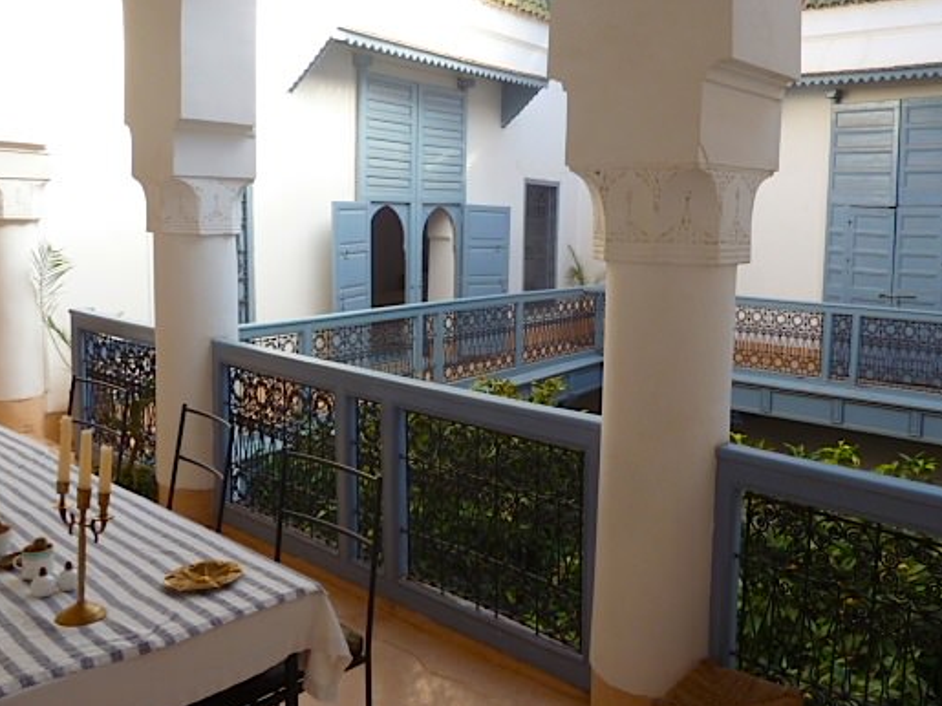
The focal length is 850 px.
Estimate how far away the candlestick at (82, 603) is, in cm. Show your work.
Edges: (89, 489), (66, 628)
Physical size ≈ 28.9 cm
Apparent size = √((89 − 66)² + (628 − 489)²) = 141 px
Depth = focal length × physical size / apparent size = 850 × 28.9 / 141 = 174.2 cm
